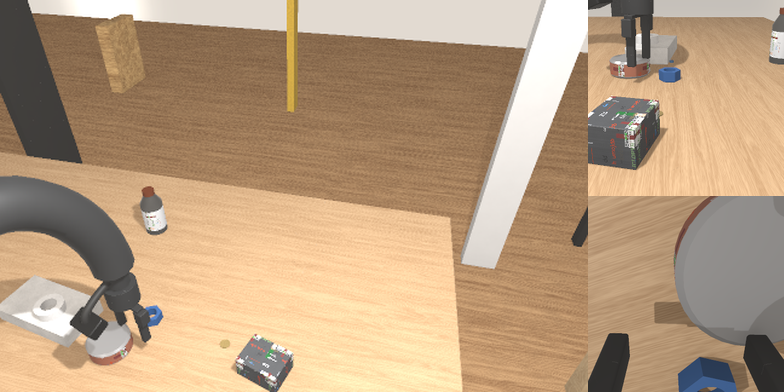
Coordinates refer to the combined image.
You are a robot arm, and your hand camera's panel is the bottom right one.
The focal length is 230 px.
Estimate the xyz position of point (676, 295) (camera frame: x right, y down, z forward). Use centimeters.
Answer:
(-0.6, 0.1, 15.2)

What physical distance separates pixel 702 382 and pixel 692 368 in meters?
0.015

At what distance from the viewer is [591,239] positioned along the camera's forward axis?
134 mm

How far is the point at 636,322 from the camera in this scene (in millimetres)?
157

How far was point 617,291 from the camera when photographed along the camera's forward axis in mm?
147

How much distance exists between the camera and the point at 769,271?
112mm

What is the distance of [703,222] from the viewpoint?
10.2 centimetres

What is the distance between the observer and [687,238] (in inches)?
4.17

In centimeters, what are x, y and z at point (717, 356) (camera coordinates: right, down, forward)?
(2.3, 4.6, 17.2)

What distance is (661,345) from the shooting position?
0.542 feet

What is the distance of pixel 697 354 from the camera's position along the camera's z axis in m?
0.170

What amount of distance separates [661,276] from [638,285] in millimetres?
16

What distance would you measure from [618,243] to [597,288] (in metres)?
0.033

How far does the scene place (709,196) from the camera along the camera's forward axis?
0.130 meters

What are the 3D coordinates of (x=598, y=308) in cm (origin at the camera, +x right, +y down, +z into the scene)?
(-5.9, 1.0, 15.1)
